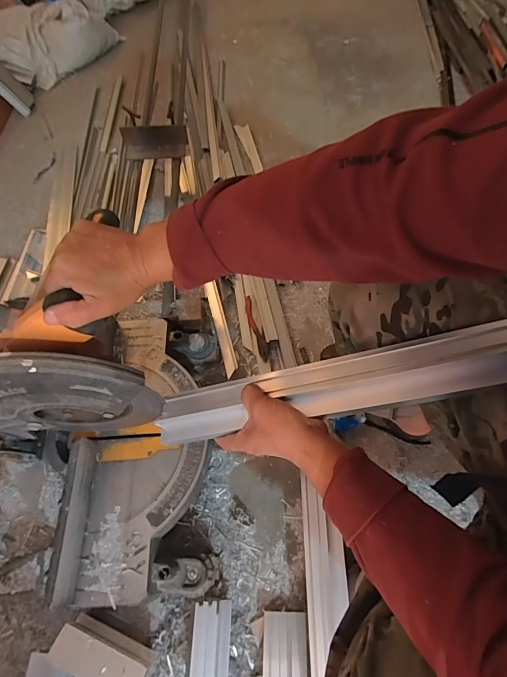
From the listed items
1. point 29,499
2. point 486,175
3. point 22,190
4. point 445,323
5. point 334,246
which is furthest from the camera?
point 22,190

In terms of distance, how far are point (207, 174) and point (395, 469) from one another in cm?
97.7

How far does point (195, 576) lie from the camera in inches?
22.90

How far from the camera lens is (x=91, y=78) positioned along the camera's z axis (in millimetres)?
1455

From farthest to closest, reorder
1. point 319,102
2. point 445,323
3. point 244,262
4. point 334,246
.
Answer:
point 319,102 → point 445,323 → point 244,262 → point 334,246

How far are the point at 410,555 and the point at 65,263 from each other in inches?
15.37

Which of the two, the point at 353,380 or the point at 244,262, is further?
the point at 353,380

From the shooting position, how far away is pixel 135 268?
36.4 centimetres

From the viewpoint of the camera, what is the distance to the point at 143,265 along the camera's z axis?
36.2 centimetres

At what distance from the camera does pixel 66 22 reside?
1398 millimetres

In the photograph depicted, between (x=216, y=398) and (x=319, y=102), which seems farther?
(x=319, y=102)

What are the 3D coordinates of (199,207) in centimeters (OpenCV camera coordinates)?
(-4.8, -11.8, 32.9)

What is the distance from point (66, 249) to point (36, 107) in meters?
1.428

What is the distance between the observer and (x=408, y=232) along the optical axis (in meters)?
0.245

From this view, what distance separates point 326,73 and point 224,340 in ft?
3.866

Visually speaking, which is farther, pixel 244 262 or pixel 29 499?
pixel 29 499

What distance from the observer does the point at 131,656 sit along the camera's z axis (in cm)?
54.0

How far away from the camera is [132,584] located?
52.9 centimetres

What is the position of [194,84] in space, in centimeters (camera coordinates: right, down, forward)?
(-23.1, -99.8, 144.9)

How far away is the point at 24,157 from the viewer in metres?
1.221

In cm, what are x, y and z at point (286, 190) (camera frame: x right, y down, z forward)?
(2.6, -11.7, 28.8)

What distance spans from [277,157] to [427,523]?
1.156 metres

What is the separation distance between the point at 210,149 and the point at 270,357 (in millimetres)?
756
